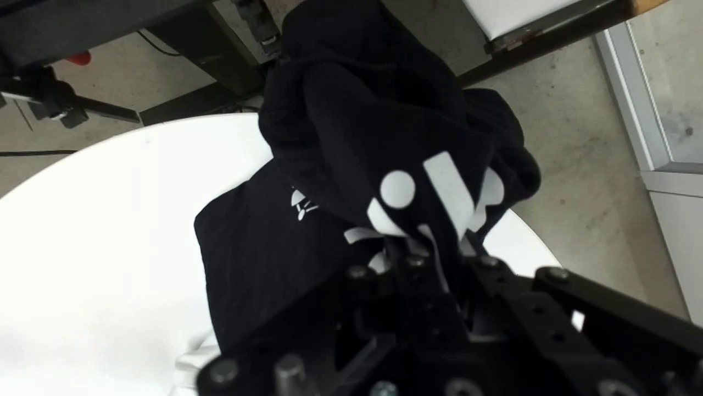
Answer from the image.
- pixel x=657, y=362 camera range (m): 0.098
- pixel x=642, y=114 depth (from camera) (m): 1.104
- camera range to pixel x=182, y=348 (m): 0.467
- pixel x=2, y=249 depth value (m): 0.426
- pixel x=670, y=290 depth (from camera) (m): 1.231
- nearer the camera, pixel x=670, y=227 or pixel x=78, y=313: pixel x=78, y=313
